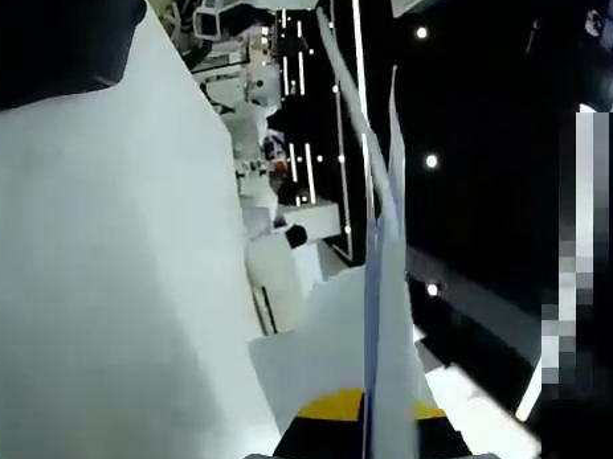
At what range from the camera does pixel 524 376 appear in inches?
76.55

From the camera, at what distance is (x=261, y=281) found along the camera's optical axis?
85.1 cm

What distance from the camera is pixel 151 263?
14.0cm

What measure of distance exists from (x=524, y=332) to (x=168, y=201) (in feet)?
9.94

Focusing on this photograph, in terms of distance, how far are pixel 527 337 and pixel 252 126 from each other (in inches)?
128.98

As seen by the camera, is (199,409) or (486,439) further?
(486,439)

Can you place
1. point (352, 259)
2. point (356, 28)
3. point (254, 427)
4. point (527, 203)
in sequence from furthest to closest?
point (352, 259) → point (356, 28) → point (527, 203) → point (254, 427)

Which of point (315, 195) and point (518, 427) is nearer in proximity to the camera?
point (518, 427)

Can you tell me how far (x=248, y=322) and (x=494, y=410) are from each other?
3.32 m

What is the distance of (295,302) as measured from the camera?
870 millimetres

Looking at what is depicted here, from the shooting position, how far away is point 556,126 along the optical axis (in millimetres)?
1420

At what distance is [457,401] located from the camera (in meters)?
2.46

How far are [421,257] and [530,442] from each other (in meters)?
2.87

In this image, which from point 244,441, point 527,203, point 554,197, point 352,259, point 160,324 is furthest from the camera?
point 352,259

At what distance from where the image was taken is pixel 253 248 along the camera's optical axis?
903 millimetres

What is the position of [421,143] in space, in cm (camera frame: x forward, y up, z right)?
(319.2, 112.5, 139.8)

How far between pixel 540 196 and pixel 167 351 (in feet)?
8.51

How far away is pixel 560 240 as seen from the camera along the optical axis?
156.4cm

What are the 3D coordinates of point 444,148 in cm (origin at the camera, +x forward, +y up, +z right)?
(282.9, 97.4, 152.6)

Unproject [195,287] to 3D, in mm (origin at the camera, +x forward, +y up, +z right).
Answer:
(223, -46, -97)

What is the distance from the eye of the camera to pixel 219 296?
1.032ft

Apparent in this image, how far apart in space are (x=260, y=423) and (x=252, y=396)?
1.50 inches
